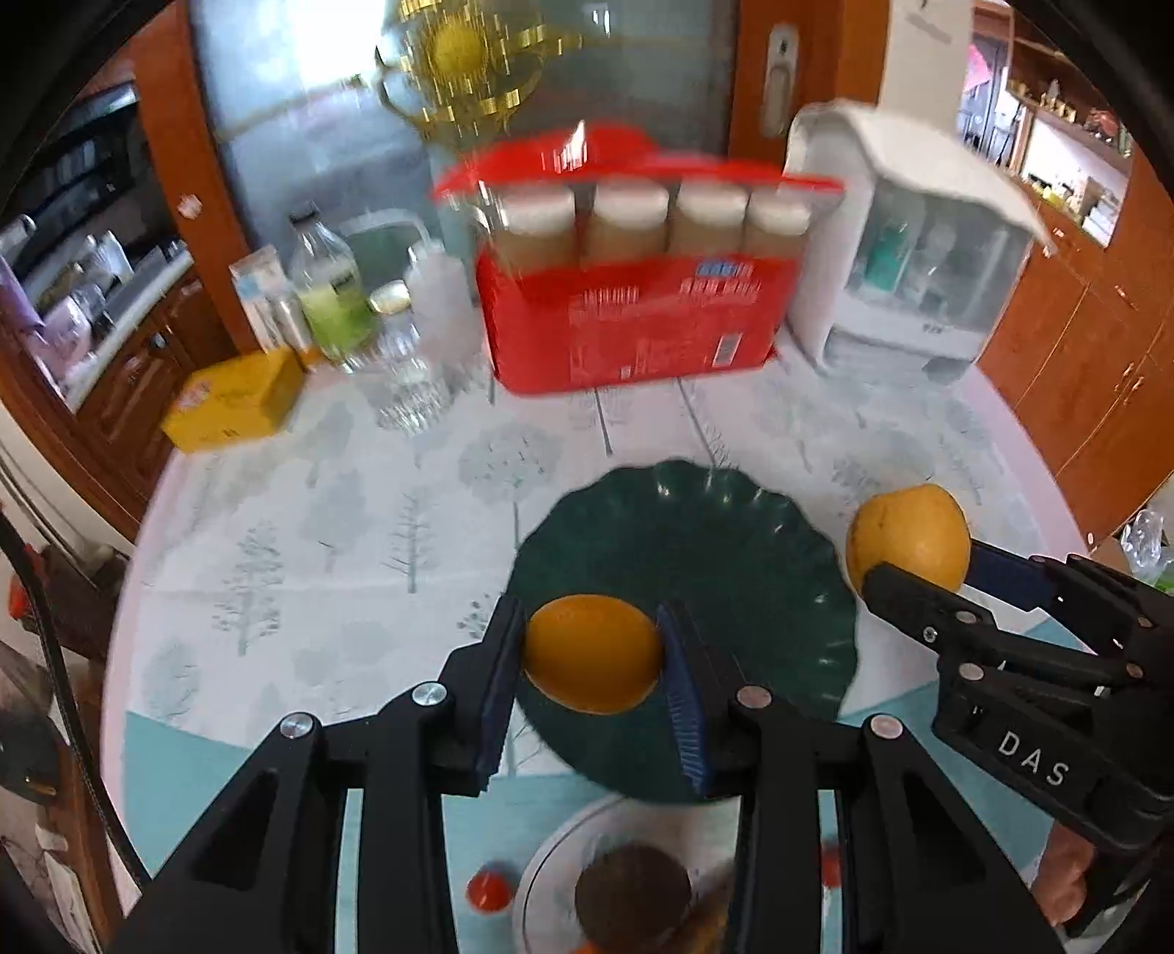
Going by the image alone, is the small orange @ (593, 654) on the right or the left of the white appliance @ (910, 273)?
Left.
In the picture, would the white appliance @ (910, 273) be moved right or left to get to the yellow box @ (242, 398)?
Left.
Is the small orange @ (593, 654) too wide for a 5.4 cm grip?
Nope.
For a robot that picked up the green plate @ (674, 528), which way would it carry it to reach the white appliance @ (910, 273), left or right in the frame?
Right.
can you tell me if the green plate @ (674, 528) is down or up from the white appliance @ (910, 273) in the picture?
Down.
Which way, up or down in the image, would the small orange @ (593, 654) have to slide to end up at the white appliance @ (910, 273)?
Up.
With respect to the camera, is the small orange @ (593, 654) moved farther or closer when it's brought to the white appliance @ (910, 273)?
Farther.
